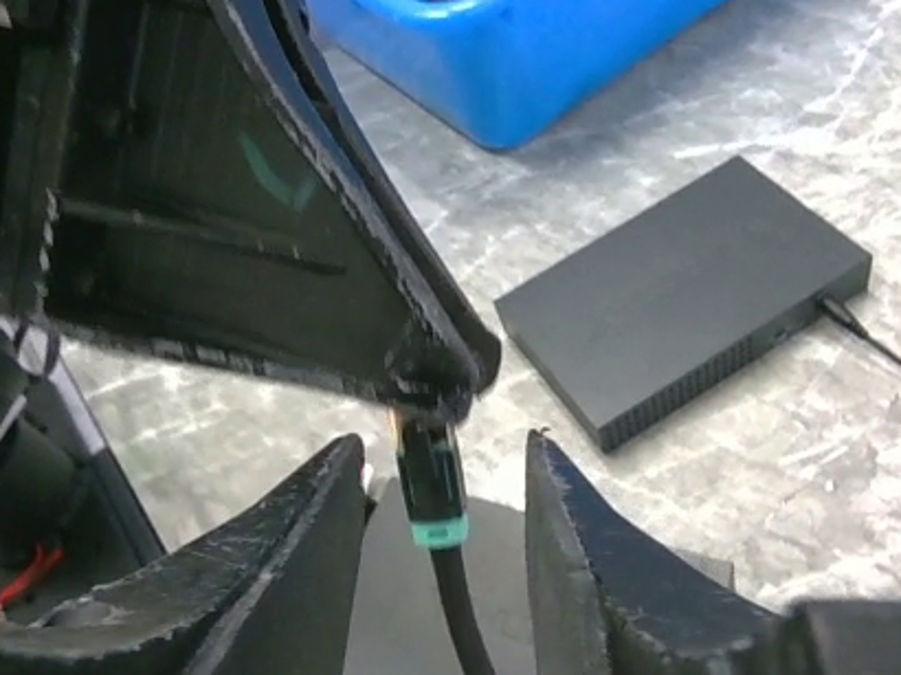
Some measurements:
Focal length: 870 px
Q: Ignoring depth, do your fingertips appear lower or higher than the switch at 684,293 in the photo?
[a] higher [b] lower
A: b
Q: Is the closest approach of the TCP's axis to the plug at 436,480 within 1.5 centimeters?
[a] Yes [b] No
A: b
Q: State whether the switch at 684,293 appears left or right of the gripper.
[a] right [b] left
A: a
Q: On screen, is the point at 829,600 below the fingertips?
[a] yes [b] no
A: a
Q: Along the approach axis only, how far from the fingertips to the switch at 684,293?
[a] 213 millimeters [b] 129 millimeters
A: a
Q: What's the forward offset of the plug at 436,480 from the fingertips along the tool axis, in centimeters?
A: 1.2 centimeters
